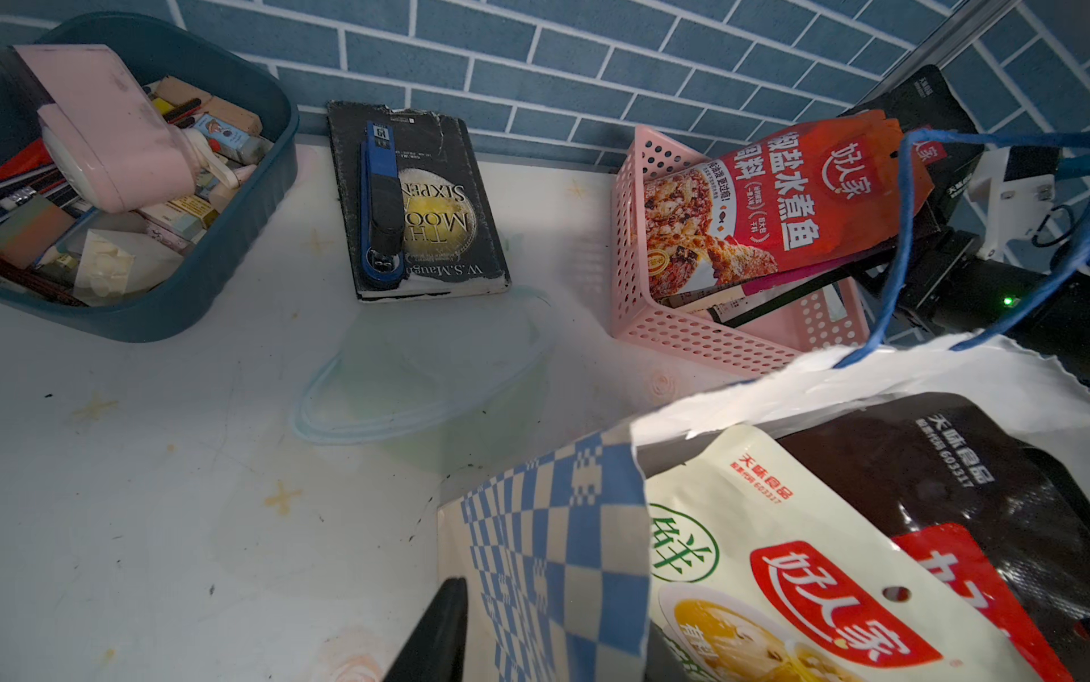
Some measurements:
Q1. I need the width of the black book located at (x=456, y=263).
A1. approx. 14.7 centimetres

